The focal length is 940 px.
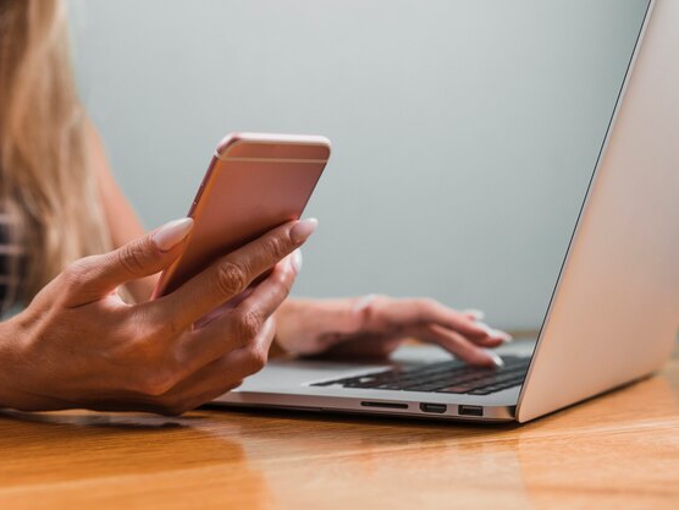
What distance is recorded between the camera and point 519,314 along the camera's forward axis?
2009mm

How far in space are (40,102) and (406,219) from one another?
2.74ft

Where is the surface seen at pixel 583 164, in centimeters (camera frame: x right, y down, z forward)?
(55, -20, 212)

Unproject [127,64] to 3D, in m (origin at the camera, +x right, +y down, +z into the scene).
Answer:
(-0.43, -0.38, 1.88)

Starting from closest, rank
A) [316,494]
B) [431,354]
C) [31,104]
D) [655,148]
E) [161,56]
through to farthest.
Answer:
[316,494], [655,148], [431,354], [31,104], [161,56]

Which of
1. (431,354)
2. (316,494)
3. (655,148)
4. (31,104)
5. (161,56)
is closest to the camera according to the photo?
(316,494)

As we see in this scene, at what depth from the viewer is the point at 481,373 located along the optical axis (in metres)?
0.91

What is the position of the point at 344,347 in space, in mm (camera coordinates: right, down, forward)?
(7, 110, 1112)

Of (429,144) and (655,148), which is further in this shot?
(429,144)

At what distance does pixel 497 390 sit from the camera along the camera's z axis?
0.75 metres

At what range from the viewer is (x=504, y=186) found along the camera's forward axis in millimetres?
2052

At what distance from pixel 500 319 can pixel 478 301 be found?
6 centimetres

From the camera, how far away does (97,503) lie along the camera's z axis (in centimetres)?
46

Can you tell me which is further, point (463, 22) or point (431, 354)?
point (463, 22)

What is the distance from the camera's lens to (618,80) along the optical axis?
2.05m

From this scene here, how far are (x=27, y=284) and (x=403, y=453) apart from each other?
0.95 m

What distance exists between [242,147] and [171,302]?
120 mm

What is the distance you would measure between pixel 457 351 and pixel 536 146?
1151mm

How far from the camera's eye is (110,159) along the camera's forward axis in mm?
1881

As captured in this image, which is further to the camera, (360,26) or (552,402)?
(360,26)

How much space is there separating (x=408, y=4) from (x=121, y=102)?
66 cm

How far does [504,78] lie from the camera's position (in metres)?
2.10

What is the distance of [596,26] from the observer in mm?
2062
